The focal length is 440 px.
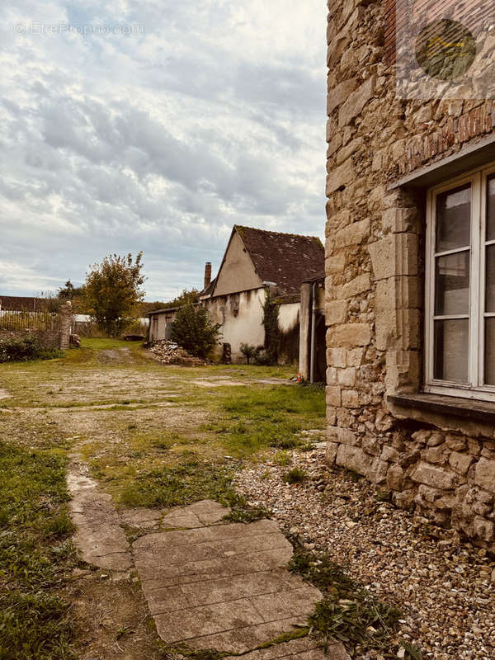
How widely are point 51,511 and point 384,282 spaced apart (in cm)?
306

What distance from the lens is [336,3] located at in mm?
4316

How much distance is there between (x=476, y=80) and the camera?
9.10 ft

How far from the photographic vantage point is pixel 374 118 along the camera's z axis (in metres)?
3.74

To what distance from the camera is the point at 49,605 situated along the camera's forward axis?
2102 mm

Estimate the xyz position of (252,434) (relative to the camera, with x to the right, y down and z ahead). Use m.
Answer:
(0.07, 1.37, 5.84)

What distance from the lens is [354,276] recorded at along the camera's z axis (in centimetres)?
404

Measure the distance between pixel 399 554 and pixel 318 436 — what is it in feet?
10.3

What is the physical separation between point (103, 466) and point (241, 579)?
7.93 ft

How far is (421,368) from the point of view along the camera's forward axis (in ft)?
11.2

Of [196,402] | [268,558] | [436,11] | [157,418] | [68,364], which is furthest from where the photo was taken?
[68,364]

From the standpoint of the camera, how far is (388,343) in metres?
3.48

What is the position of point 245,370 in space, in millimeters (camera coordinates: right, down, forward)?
(-75, 1478, 16062)

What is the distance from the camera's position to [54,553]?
2607 millimetres

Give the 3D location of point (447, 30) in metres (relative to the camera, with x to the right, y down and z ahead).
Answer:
(1.39, -2.08, 3.08)

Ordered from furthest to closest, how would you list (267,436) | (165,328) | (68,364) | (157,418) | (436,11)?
(165,328), (68,364), (157,418), (267,436), (436,11)

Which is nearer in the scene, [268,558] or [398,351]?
[268,558]

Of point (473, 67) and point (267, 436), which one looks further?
point (267, 436)

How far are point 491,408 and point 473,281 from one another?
2.78ft

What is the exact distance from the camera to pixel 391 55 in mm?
3592

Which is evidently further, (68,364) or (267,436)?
(68,364)

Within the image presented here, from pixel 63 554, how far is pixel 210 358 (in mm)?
18332

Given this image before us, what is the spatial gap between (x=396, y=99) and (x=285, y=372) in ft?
40.4
